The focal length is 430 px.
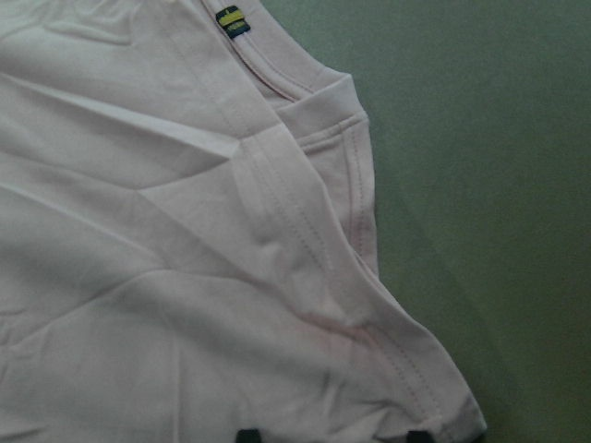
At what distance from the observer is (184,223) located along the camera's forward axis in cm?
17.4

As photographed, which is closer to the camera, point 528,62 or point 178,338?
point 178,338

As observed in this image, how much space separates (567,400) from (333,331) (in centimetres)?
8.5

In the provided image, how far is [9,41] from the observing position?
0.209m

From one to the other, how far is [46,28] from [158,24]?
56mm

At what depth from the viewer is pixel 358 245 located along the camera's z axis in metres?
0.169

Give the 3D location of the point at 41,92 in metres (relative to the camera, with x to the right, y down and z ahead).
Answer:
(-0.120, -0.060, 0.201)

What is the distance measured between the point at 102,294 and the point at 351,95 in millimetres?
134

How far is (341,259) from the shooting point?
16.6 cm

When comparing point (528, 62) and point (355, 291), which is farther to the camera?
point (528, 62)

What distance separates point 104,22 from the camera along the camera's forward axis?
20.9cm

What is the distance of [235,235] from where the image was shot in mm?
170

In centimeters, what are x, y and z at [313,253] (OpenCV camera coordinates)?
(0.7, 1.3, 16.7)

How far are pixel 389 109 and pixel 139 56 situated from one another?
0.393 feet

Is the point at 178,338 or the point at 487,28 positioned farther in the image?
the point at 487,28

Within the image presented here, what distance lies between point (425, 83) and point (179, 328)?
0.147 m

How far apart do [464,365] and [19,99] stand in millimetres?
226

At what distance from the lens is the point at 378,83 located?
19.3cm

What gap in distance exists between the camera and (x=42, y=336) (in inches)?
6.65

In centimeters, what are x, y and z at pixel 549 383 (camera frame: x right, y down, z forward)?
(9.0, 5.8, 15.2)

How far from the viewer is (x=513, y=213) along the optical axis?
17.0cm
